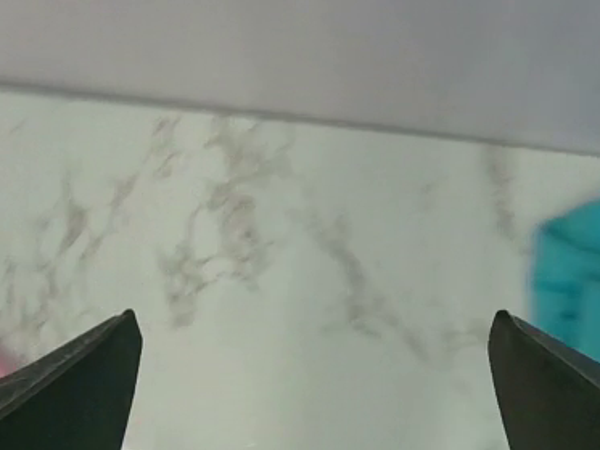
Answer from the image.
Camera distance of the surface at [385, 13]? Answer: Depth: 274 mm.
Camera distance of the surface at [335, 39]? Answer: Depth: 301 mm.
Camera distance of the surface at [317, 354]? Answer: Depth: 354 mm.
Camera distance of the surface at [145, 130]? Answer: Depth: 408 mm.
Camera distance of the surface at [13, 108]? Answer: Depth: 427 mm.
Camera distance of the surface at [388, 114]? Answer: Depth: 366 mm.
How far does the surface at [357, 384] lie from the point of view of this shot? Answer: 347 mm, roughly.
